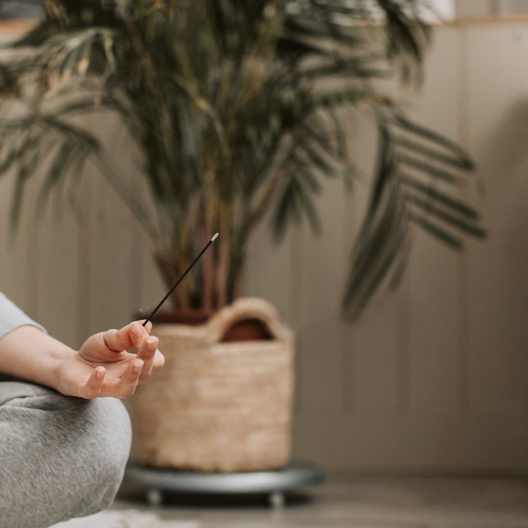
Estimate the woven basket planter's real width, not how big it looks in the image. 1.1 feet.
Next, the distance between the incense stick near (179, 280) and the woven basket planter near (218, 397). 3.8 feet.
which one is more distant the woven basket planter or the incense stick The woven basket planter.
